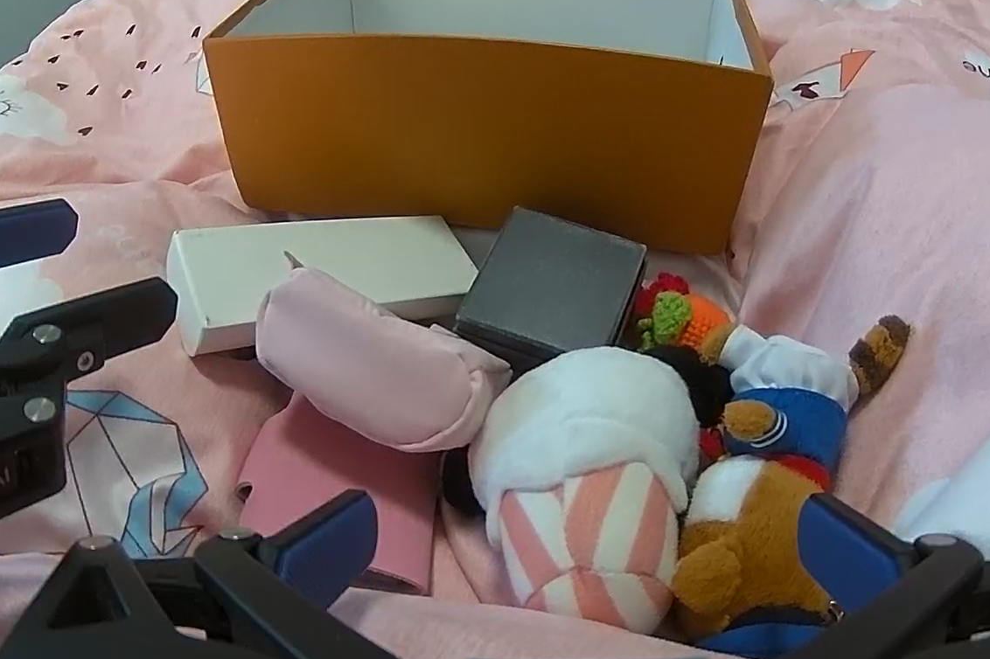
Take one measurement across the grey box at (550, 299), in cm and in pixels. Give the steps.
Actual size ≈ 7.4 cm
Edges: (478, 271), (621, 328)
Size in pixels = √((621 - 478)² + (328 - 271)²) = 154 px
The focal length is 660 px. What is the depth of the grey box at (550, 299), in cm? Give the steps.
Depth = focal length × actual size / size in pixels = 660 × 7.4 / 154 = 31.7 cm
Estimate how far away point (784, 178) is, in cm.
35.6
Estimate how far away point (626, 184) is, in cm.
34.5
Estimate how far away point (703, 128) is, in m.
0.315
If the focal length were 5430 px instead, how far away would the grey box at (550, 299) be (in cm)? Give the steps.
Depth = focal length × actual size / size in pixels = 5430 × 7.4 / 154 = 260.9 cm
